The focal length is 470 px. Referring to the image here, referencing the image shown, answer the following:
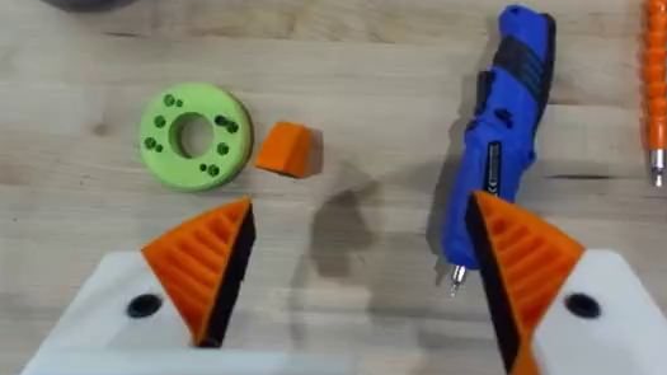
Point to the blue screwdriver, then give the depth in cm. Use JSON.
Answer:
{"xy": [496, 150], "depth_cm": 33.4}

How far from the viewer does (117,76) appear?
409 millimetres

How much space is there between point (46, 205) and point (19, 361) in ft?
0.445

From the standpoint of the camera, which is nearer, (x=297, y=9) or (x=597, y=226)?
(x=597, y=226)

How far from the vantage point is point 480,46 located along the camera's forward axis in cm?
38.0

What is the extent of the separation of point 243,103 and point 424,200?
0.569 feet

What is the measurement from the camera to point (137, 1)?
0.410 metres

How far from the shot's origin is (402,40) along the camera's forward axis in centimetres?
38.7

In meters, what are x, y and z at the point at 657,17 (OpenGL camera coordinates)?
(0.254, 0.134, -0.354)

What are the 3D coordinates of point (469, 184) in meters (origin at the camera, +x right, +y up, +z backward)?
(0.100, 0.002, -0.339)

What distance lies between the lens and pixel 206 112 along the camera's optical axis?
380mm

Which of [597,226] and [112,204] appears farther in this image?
[112,204]

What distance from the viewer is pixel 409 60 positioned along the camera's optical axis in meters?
0.386

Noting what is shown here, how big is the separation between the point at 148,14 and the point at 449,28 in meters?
0.259

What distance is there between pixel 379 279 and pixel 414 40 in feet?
0.660

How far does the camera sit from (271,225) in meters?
0.392

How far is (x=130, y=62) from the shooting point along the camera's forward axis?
1.340 feet
